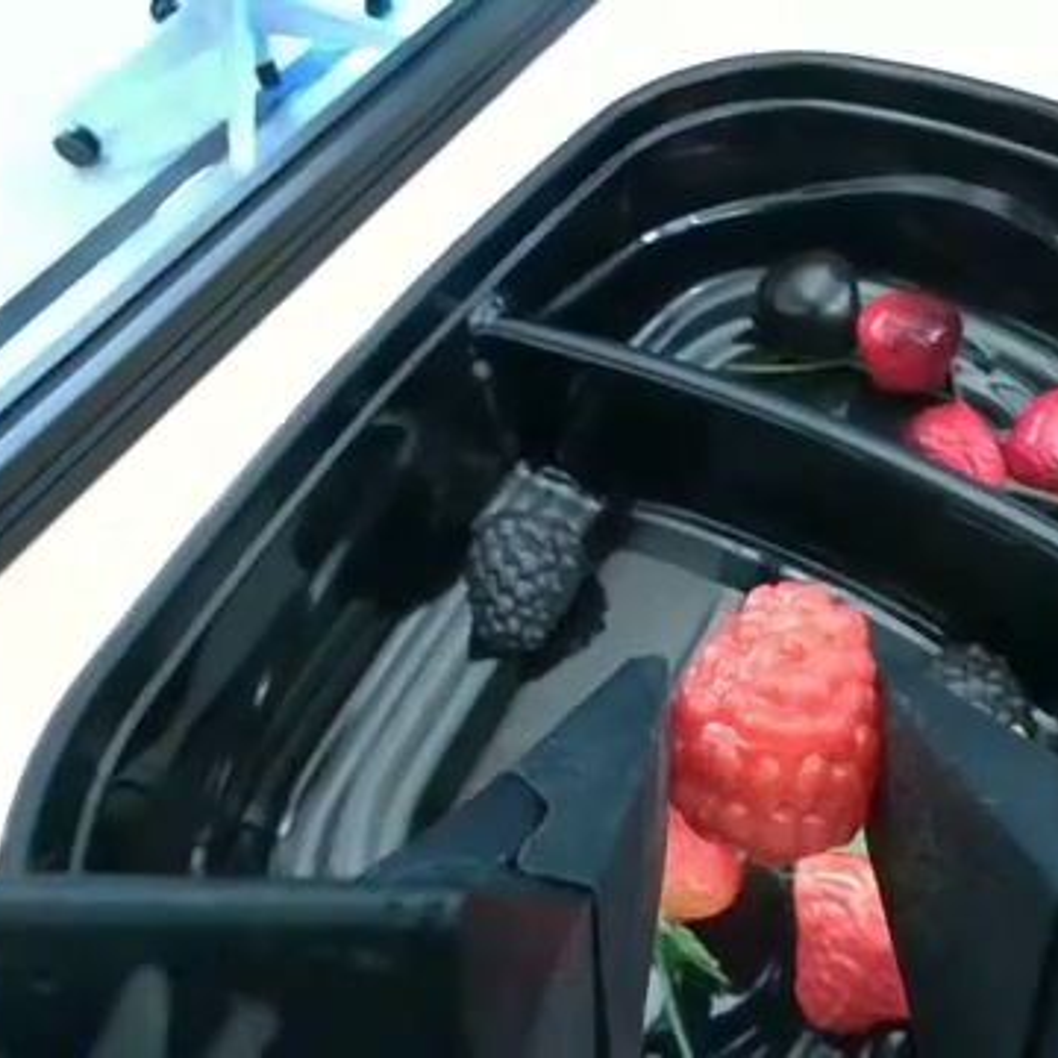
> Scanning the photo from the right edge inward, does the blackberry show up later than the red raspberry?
yes
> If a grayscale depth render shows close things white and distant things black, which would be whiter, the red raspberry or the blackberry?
the red raspberry
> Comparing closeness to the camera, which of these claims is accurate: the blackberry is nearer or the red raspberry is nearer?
the red raspberry is nearer
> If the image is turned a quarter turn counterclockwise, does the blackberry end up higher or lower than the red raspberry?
lower
